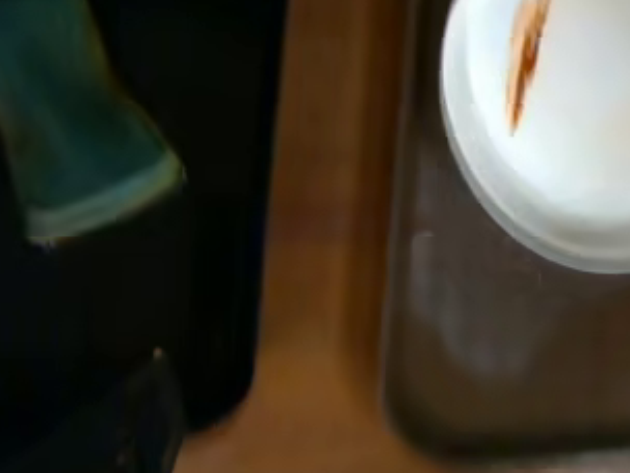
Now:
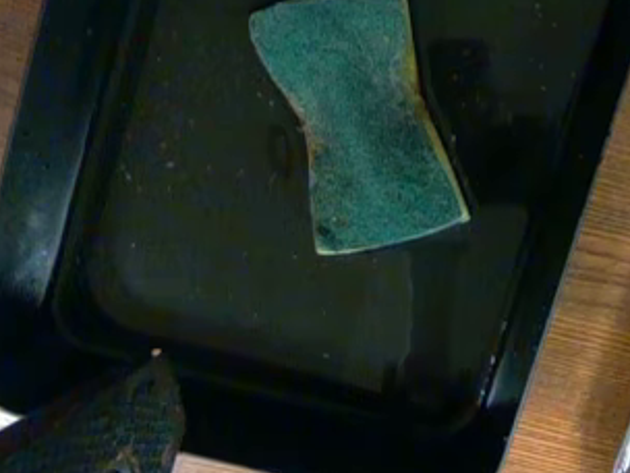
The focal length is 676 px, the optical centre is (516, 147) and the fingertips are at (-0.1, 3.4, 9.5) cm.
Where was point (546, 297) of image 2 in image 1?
[257, 224]
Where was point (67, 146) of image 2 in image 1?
out of view
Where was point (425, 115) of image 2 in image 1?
[123, 93]
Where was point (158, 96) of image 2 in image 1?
out of view
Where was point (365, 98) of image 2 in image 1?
[51, 83]
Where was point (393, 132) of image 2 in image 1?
[87, 106]
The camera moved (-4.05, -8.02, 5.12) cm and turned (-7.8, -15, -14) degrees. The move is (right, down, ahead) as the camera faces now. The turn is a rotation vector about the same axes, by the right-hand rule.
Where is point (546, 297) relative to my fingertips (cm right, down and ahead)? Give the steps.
In image 1: (257, 224)
Lens distortion: small
Without the rotation = (257, 224) rotated by (7.8, 15, 14) degrees = (445, 90)
Shift in y = 90 - 297 = -207 px
Pixels from centre = 90 - 147 = -57 px
Depth = (focal length × move down - pixels from centre × move ahead) / shift = (676 × (-8.02) - (-57) × 5.12) / (-207) = (-5421.52 - (-291.84)) / (-207) = -5129.68 / (-207) = 24.8 cm
Right of the camera = (x - centre x) × depth / focal length = (546 - 516) × 24.8 / 676 = 1.1 cm
Down from the camera = (y - centre y) × depth / focal length = (297 - 147) × 24.8 / 676 = 5.5 cm
From the fingertips = (right, down, depth) - fingertips = (1.1, 5.5, 24.8) - (-0.1, 3.4, 9.5) = (1.2, 2.1, 15.3) cm
Is that point where the fingertips would close? no
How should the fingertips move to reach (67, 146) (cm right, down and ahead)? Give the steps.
In image 1: out of view, so can't triangulate
Depth ≈ 24.2 cm
Right of the camera ≈ -16.3 cm
Down from the camera ≈ 0.0 cm
From the fingertips = (right, down, depth) - fingertips = (-16.3, 0.0, 24.2) - (-0.1, 3.4, 9.5) = (-16.2, -3.4, 14.7) cm
Is that point where the fingertips would close? no
